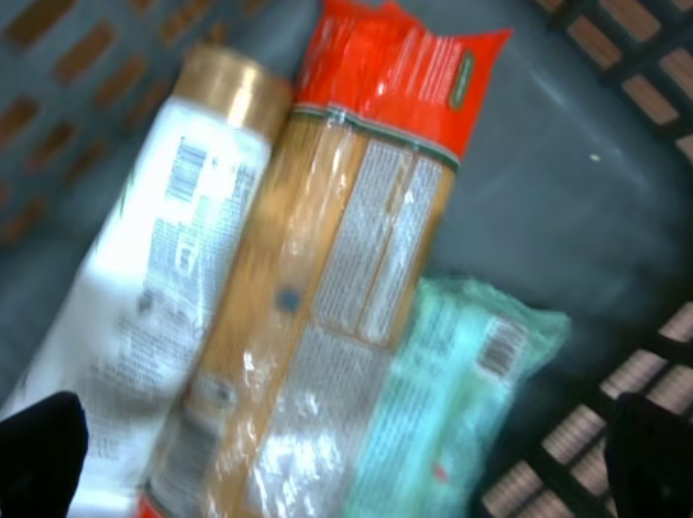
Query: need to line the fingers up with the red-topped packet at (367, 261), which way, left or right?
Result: The lateral correction needed for the red-topped packet at (367, 261) is to the right.
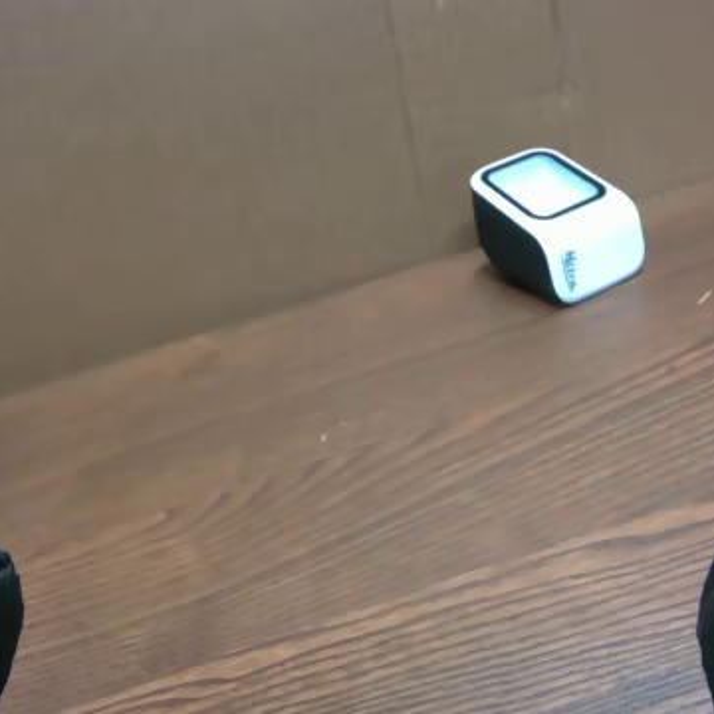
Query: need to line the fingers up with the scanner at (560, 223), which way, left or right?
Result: The lateral correction needed for the scanner at (560, 223) is to the right.
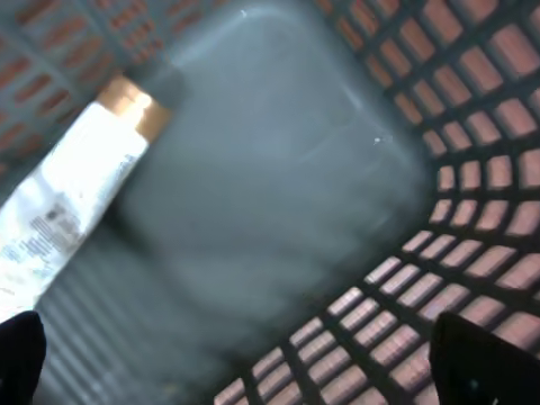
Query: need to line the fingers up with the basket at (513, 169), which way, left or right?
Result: The lateral correction needed for the basket at (513, 169) is to the right.
